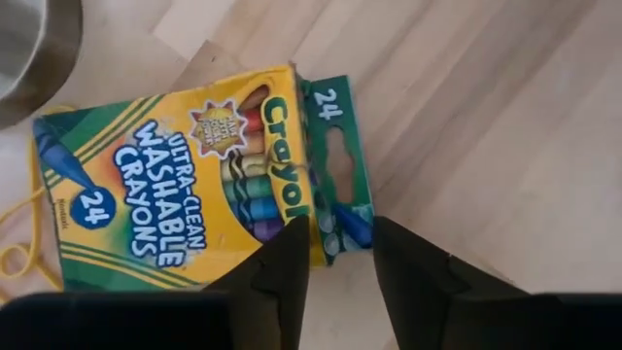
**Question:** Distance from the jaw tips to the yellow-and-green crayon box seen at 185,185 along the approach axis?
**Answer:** 0.7 centimeters

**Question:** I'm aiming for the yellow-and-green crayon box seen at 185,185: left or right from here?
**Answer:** Left

